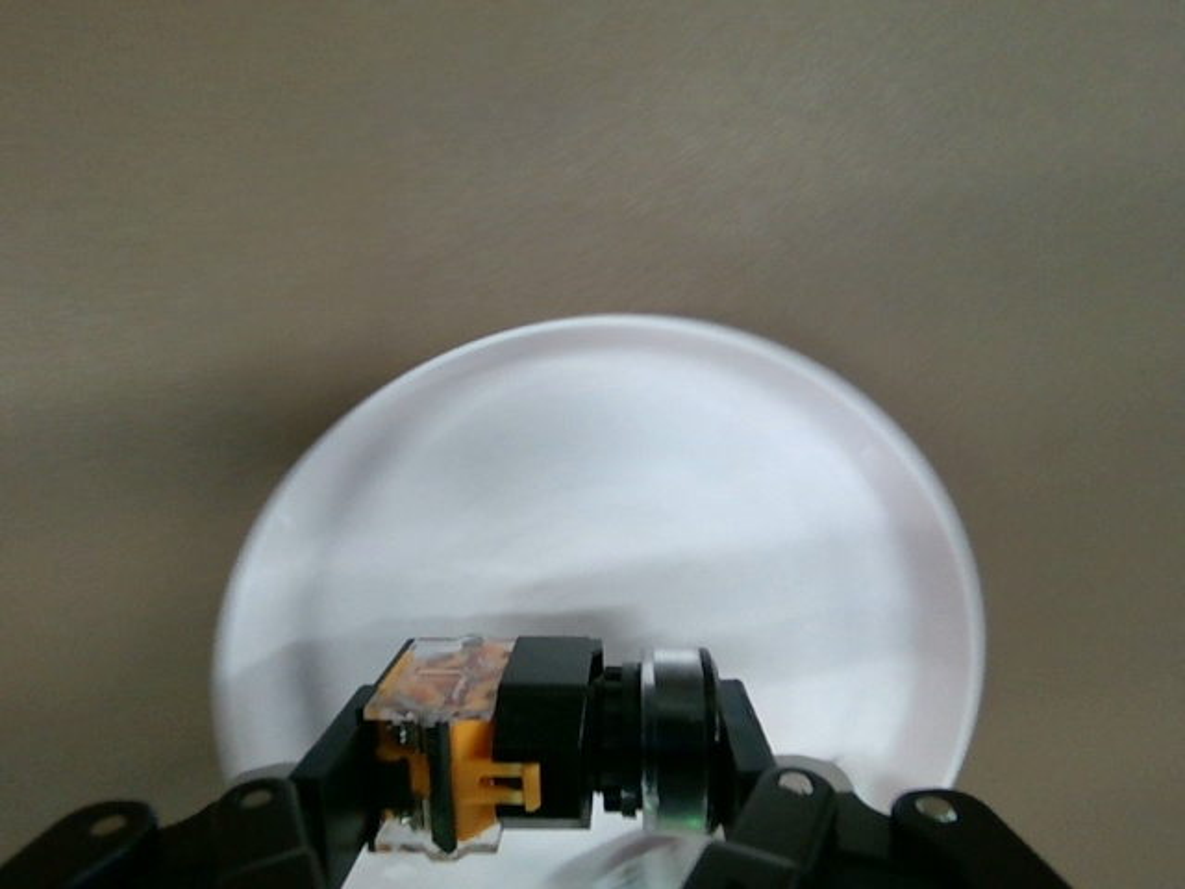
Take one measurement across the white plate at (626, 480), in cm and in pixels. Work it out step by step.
True size ≈ 17.1 cm
Opposite edges: (250, 536), (974, 571)
Apparent size = √((974 − 250)² + (571 − 536)²) = 725 px
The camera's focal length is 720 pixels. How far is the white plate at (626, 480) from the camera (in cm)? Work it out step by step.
Depth = focal length × true size ÷ apparent size = 720 × 17.1 ÷ 725 = 17.0 cm
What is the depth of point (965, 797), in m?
0.103
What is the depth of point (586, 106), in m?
0.164
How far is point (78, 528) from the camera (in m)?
0.175
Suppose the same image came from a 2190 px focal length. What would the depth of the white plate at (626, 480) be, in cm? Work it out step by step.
Depth = focal length × true size ÷ apparent size = 2190 × 17.1 ÷ 725 = 51.7 cm
